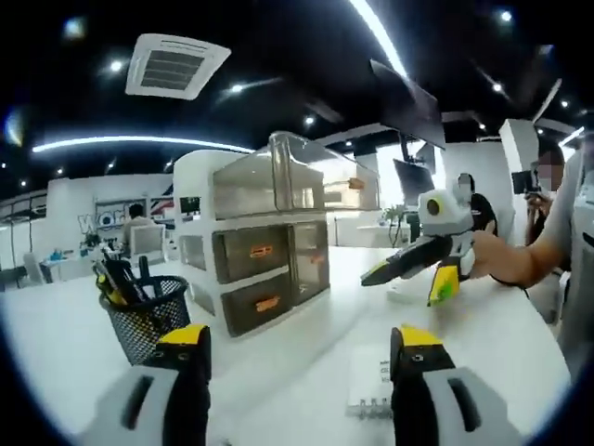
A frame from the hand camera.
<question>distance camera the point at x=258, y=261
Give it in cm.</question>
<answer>around 23.8cm</answer>
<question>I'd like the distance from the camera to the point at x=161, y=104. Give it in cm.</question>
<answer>around 188.9cm</answer>
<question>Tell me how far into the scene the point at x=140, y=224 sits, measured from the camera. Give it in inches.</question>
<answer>around 63.2in</answer>
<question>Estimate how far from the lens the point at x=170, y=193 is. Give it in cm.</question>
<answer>around 435.5cm</answer>
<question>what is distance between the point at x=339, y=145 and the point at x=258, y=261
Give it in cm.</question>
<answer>around 520.5cm</answer>
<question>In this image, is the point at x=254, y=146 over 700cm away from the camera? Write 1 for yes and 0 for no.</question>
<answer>0</answer>
